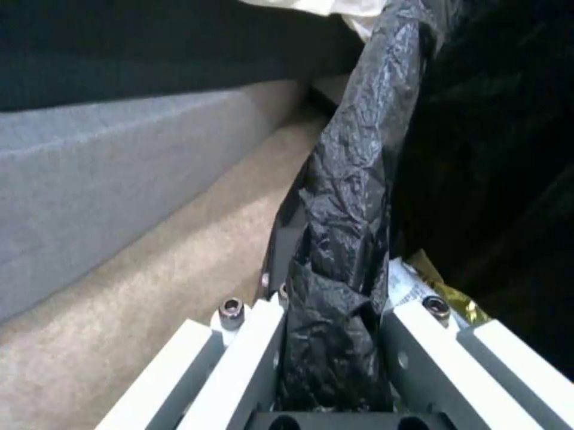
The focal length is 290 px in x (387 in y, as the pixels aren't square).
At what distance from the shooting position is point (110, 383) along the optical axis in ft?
1.101

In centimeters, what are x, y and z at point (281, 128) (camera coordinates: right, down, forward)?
(-2.4, -20.5, 90.2)

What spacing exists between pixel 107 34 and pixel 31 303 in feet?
0.846

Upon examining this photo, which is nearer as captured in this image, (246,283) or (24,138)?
(24,138)

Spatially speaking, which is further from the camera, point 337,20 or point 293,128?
point 293,128

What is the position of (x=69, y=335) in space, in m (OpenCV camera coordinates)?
(-0.266, 0.107, 0.351)

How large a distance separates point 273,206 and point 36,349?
0.434 m

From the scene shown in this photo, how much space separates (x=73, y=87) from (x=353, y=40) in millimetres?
590

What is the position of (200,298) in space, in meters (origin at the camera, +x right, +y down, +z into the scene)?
(-0.135, 0.093, 0.447)

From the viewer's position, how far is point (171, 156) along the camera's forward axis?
45.0 centimetres

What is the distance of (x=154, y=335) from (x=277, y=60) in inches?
16.03

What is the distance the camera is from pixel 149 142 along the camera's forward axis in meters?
0.397

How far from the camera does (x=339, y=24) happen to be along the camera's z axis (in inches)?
24.23

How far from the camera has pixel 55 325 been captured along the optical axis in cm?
35.3

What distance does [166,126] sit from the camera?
0.409 m

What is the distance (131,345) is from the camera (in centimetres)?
37.0

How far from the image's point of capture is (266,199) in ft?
2.177

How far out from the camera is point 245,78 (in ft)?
1.684

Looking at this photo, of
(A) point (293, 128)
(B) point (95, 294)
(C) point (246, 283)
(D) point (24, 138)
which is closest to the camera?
(D) point (24, 138)

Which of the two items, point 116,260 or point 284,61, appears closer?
point 116,260

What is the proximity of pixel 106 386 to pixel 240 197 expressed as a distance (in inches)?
14.46

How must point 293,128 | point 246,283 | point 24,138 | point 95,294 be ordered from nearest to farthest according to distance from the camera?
point 24,138, point 95,294, point 246,283, point 293,128

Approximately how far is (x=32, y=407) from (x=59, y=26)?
0.937ft
